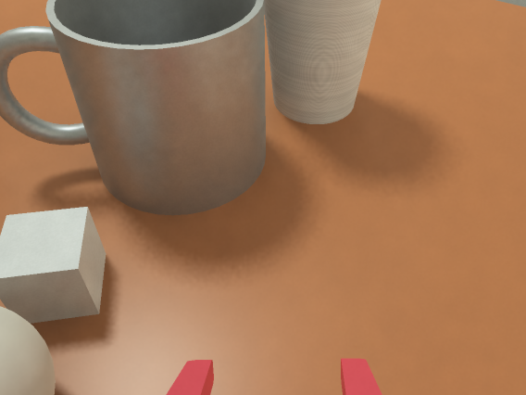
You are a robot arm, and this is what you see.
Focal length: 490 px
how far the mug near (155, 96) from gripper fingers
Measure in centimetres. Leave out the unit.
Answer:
10.6
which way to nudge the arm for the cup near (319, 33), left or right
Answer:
right
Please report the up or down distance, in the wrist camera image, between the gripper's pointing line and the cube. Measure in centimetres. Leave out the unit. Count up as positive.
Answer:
2.5
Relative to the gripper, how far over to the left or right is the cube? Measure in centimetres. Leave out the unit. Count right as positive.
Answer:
-8.1
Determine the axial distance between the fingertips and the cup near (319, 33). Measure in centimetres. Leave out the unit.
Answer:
11.1
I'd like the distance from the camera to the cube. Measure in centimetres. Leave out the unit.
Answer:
17.2
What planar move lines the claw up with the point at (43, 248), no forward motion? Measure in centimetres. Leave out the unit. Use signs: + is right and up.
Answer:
-8.5, 2.9
